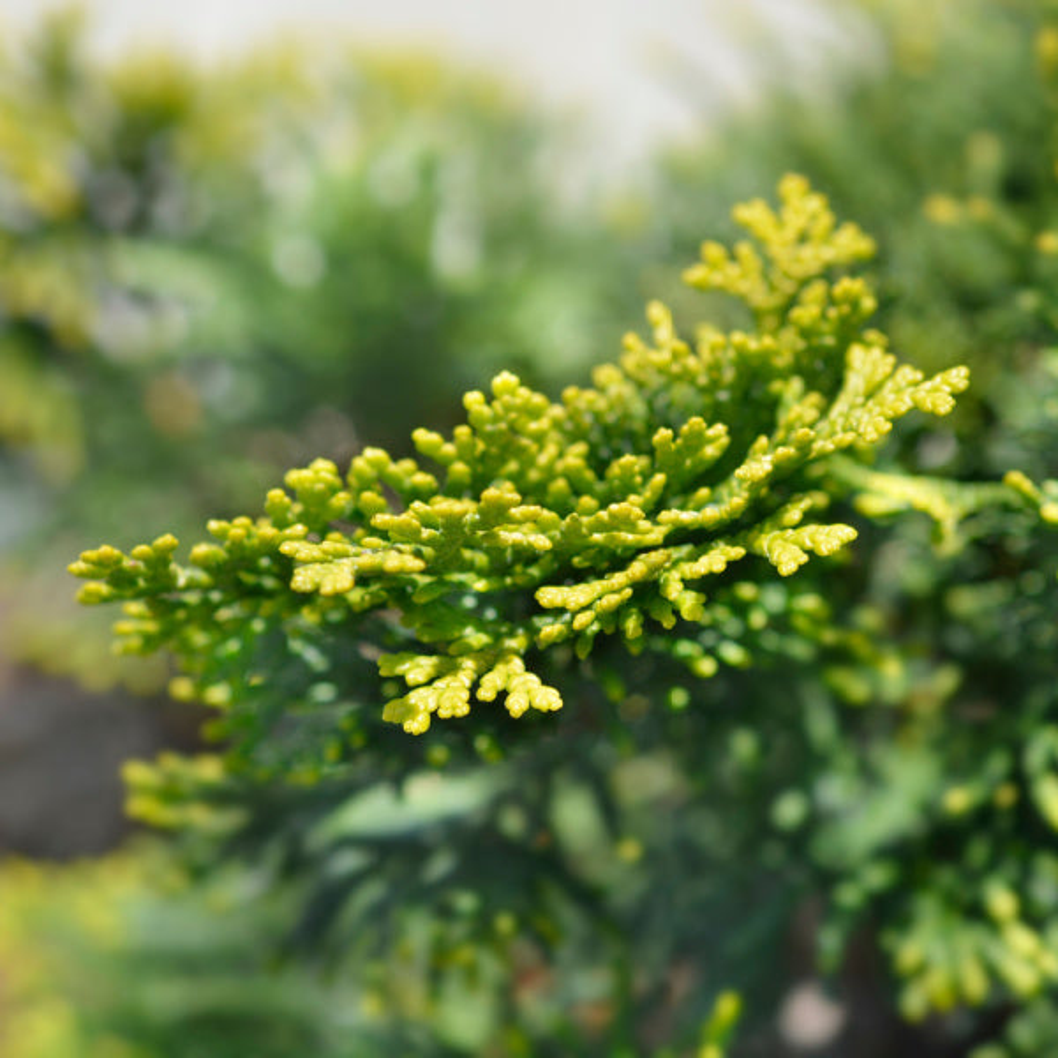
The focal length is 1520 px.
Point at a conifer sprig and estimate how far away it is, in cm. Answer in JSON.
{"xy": [558, 501], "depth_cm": 14.9}
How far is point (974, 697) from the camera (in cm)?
19.5
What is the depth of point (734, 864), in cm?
19.7
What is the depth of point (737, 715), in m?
0.180
